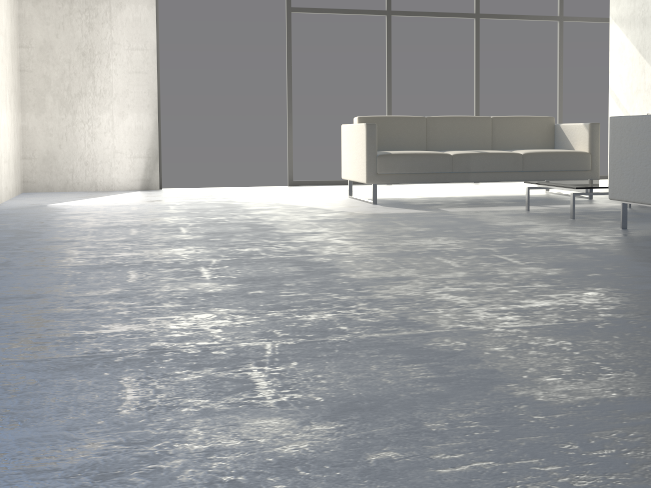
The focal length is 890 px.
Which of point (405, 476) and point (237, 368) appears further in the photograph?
point (237, 368)

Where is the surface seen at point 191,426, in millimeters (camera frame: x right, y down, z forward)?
(-229, 313, 1567)

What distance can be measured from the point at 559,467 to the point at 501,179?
5.42 meters

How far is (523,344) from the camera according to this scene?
6.92 feet

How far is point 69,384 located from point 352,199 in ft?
17.1

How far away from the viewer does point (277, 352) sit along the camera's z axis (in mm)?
2078

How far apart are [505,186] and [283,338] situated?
6.62 metres

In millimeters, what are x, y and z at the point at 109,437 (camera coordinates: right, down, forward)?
(-357, 320, 1522)

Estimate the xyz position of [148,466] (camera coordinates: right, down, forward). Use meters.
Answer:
(-0.27, 0.34, 1.39)

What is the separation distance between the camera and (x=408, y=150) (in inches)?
277

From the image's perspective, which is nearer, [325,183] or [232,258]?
[232,258]

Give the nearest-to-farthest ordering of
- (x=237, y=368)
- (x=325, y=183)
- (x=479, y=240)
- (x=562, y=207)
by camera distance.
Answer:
1. (x=237, y=368)
2. (x=479, y=240)
3. (x=562, y=207)
4. (x=325, y=183)

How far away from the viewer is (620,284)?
2.91 m

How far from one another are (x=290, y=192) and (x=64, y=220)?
2.78m

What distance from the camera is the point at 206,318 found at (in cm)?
248

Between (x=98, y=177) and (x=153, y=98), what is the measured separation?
888 mm

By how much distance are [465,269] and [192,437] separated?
1.94 metres

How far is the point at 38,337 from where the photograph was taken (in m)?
2.28

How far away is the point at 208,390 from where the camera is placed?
1783 millimetres

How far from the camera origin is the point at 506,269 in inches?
129

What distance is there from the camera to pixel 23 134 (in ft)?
26.7

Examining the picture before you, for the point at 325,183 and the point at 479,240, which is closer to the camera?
the point at 479,240

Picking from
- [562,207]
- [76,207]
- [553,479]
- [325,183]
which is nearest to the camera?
[553,479]
